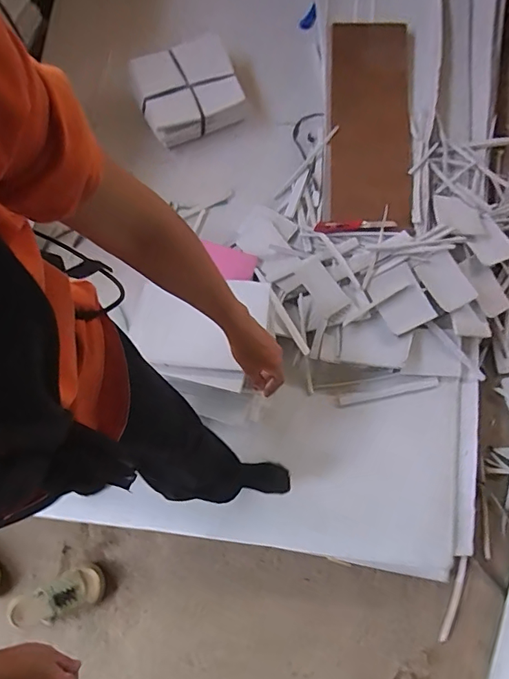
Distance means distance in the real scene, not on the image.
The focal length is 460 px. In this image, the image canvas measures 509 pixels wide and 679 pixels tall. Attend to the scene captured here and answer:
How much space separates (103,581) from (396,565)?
2.469 ft

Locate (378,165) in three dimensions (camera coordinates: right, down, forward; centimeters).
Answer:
(35.7, -49.5, 142.3)

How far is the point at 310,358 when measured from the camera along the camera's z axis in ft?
4.036

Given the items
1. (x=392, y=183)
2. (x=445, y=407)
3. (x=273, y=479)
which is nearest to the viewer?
(x=273, y=479)

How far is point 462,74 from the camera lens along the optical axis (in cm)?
148.8

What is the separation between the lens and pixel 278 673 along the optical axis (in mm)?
1086

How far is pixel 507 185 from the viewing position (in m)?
1.482

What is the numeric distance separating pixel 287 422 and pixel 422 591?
1.825 feet

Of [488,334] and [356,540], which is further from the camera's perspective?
[488,334]

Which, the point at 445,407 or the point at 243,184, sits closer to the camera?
the point at 445,407

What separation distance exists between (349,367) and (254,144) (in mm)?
736

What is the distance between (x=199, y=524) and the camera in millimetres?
1127

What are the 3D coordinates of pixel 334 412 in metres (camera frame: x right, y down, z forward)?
(0.212, 0.198, 1.227)

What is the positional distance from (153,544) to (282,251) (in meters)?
0.860

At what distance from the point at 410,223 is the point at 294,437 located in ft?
2.172

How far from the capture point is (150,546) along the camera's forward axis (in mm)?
1173

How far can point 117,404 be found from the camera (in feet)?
1.631

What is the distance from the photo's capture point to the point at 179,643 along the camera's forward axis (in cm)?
110.7

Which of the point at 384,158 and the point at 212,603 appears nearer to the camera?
the point at 212,603

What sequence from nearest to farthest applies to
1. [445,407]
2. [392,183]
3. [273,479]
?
[273,479], [445,407], [392,183]

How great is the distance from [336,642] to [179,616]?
40.7cm

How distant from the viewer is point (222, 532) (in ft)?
3.686

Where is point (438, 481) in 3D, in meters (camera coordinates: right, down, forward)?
(0.475, 0.371, 1.185)
